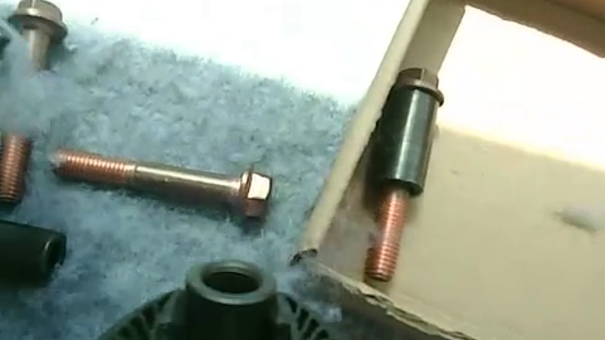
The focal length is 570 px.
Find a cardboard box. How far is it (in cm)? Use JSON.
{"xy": [520, 276], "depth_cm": 19.2}
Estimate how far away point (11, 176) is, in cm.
18.8
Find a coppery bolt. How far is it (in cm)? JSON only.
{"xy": [245, 192], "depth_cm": 18.3}
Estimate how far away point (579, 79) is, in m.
0.216
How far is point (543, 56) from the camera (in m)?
0.219
